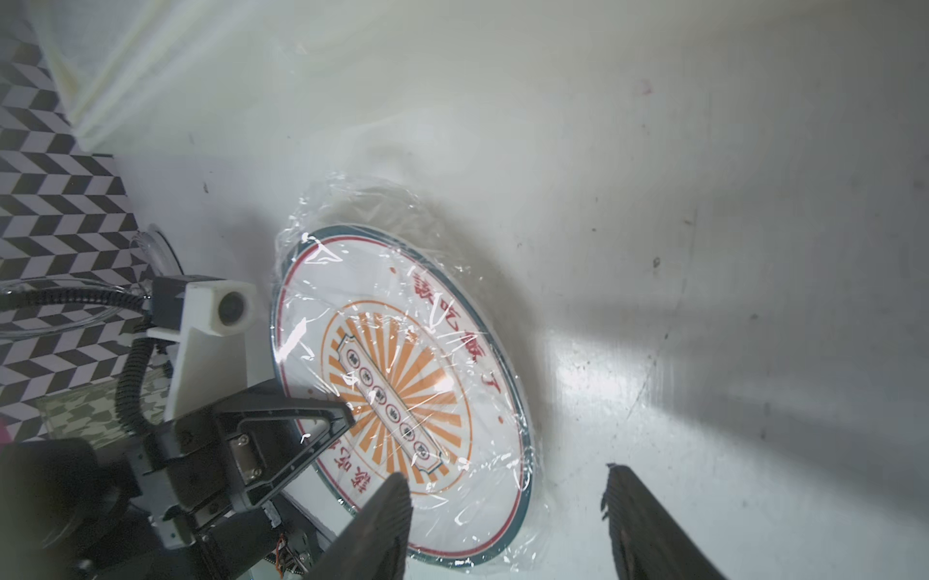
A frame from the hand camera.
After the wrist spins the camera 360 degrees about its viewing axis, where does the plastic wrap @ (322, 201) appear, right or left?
left
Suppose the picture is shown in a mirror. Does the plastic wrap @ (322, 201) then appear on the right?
yes
